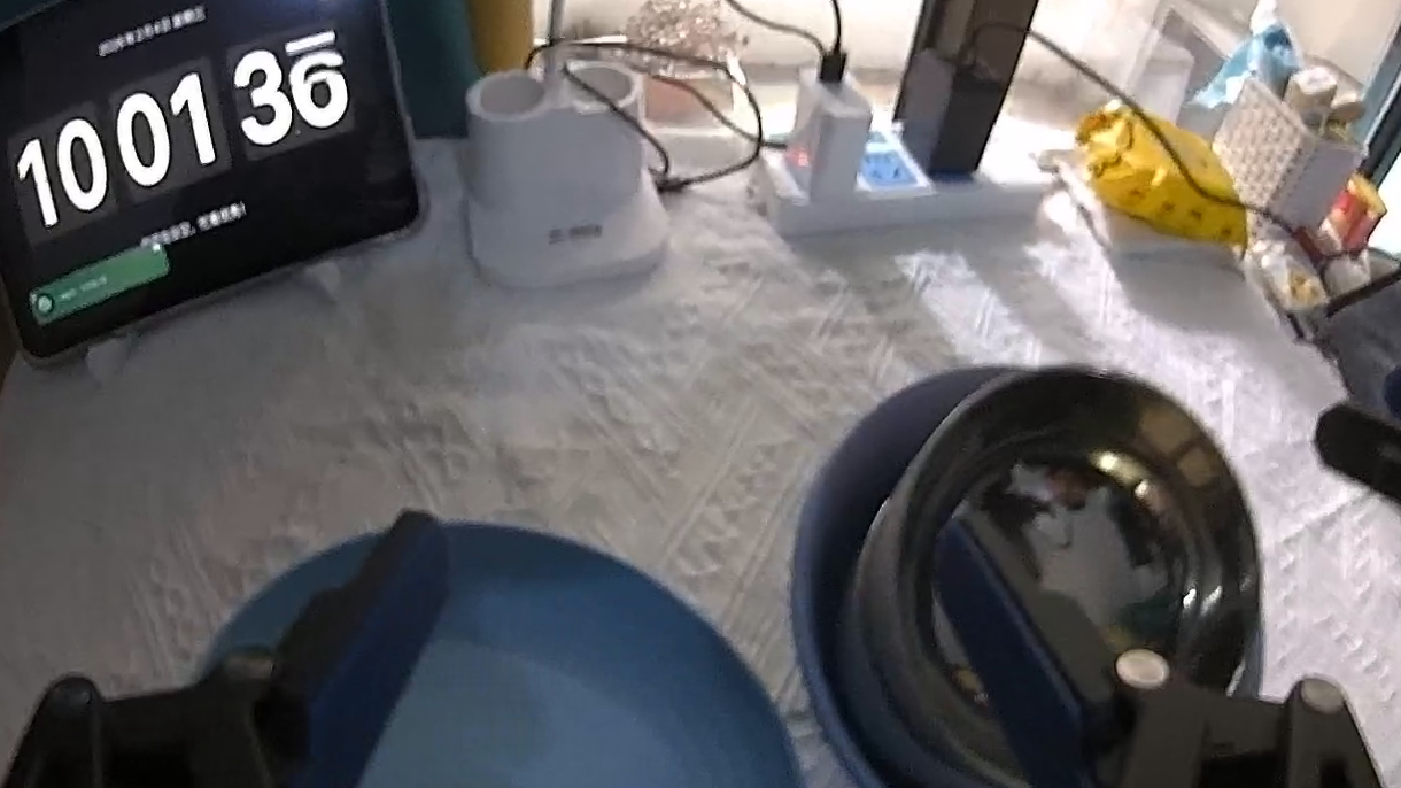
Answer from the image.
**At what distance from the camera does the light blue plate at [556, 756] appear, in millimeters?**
roughly 197 millimeters

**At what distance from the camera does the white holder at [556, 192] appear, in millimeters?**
roughly 351 millimeters

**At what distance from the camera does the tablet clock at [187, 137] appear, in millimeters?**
roughly 271 millimeters

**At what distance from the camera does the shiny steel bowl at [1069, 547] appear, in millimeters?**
roughly 180 millimeters

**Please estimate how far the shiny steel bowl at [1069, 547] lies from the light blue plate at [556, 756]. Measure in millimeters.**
roughly 173 millimeters

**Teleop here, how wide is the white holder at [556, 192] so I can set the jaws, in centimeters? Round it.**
roughly 10 centimeters

